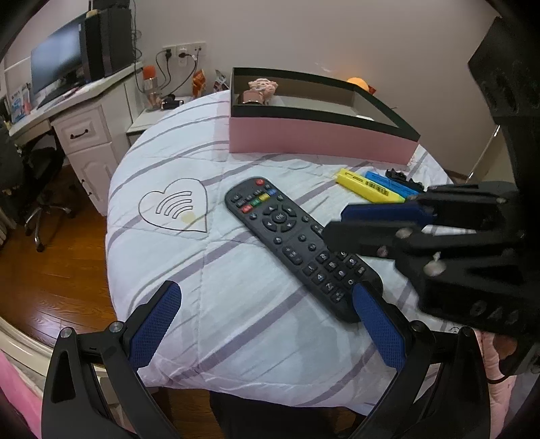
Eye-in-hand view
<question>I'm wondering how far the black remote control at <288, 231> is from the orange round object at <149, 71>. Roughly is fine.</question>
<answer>1.11 m</answer>
